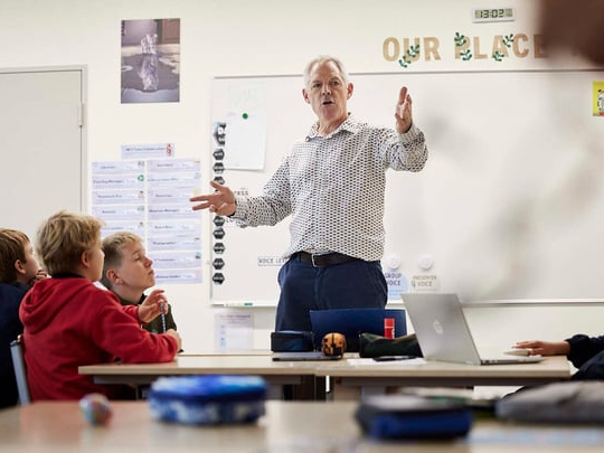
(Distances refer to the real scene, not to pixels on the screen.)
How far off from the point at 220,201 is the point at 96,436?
2166 mm

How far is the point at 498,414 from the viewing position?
110cm

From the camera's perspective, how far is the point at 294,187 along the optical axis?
3.35 meters

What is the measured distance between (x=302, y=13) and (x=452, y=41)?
31.9 inches

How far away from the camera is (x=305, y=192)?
128 inches

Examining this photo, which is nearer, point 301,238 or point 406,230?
point 301,238

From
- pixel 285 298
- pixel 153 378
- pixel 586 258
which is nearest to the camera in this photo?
pixel 153 378

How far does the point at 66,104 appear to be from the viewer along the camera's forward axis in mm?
4873

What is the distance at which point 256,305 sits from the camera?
4.55 meters

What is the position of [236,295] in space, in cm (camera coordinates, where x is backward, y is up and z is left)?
(-458, -36, 34)

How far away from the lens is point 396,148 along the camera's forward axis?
10.1ft

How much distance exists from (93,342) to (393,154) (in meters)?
1.29

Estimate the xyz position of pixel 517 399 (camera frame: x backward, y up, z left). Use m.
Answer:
(-1.08, -0.21, -0.27)

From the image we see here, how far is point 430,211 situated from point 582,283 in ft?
2.76

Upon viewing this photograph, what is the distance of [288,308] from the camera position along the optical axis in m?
3.12

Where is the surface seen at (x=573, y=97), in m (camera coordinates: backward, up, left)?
(-0.32, 0.05, -0.10)

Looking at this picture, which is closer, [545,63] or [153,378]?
[545,63]

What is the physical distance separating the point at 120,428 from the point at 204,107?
373 cm

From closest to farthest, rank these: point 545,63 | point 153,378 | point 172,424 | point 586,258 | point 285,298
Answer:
1. point 545,63
2. point 172,424
3. point 153,378
4. point 285,298
5. point 586,258

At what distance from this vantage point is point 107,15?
4.84m

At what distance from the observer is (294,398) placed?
265cm

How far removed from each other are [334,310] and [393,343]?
36 cm
